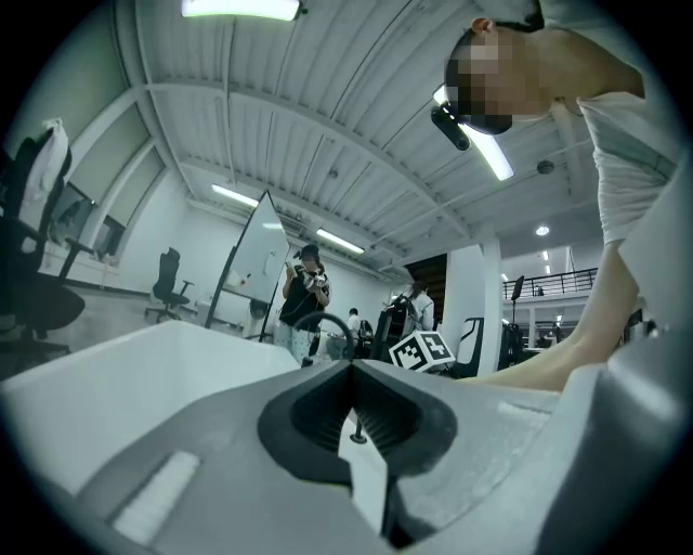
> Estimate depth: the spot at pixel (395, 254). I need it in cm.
386.1 cm
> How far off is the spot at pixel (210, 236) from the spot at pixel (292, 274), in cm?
342.1 cm
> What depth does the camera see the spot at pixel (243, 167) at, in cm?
232.1 cm
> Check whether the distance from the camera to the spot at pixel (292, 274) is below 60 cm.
no
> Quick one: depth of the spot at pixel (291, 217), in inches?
140.4 in
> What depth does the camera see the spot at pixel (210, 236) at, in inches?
125.2 in
